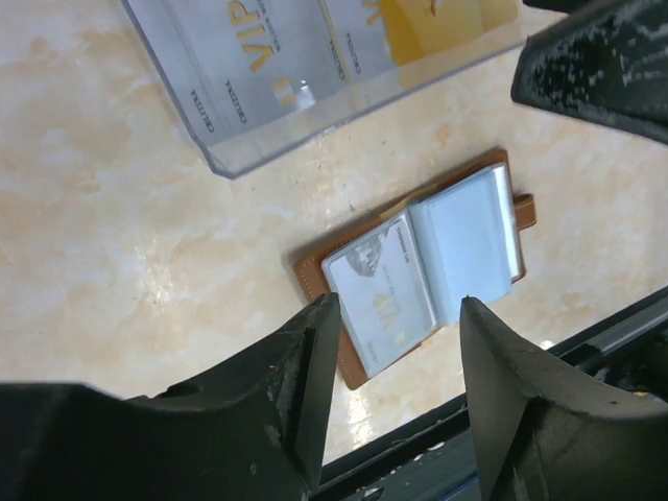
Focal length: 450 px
Input: Verify: TCP axis passes within 4.5 centimetres of the whitish VIP credit card at (372, 270).
[A] Yes [B] No
Output: [B]
Input: Verify: TCP axis passes within 3 centimetres of the wallet at (446, 198).
[A] No [B] Yes
Output: [A]
Input: Verify: TCP axis passes within 3.7 centimetres of the card holder at (310, 256).
[A] No [B] Yes
Output: [A]
